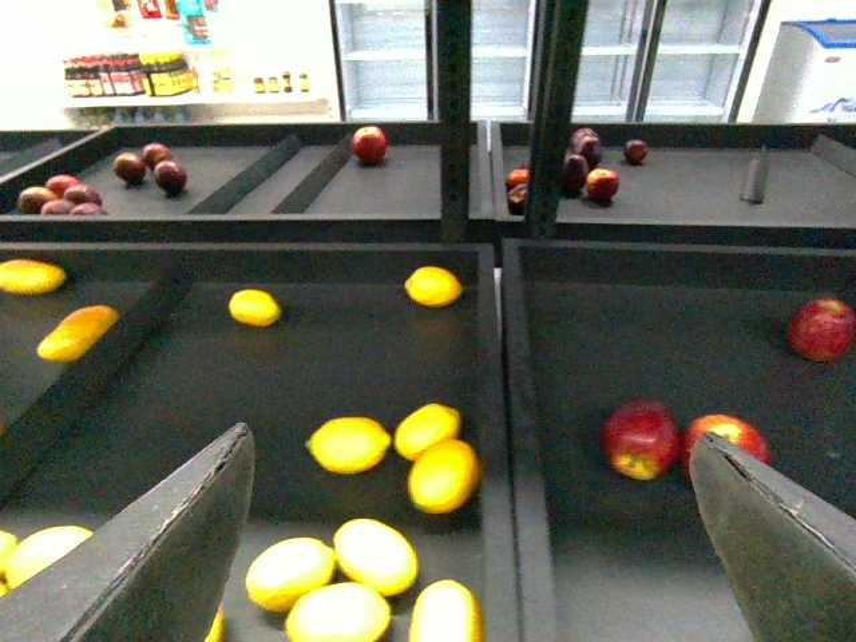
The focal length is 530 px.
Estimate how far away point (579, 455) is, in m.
0.61
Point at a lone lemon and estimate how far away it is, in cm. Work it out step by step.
Pixel: (253, 305)
Endpoints: (228, 307), (281, 307)
Apparent size = 281 - 228 = 53 px
True size ≈ 8.4 cm
Distance from the camera = focal length * true size / apparent size = 530 * 8.4 / 53 = 84.0 cm
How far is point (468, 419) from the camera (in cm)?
67.2
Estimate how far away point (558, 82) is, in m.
0.78
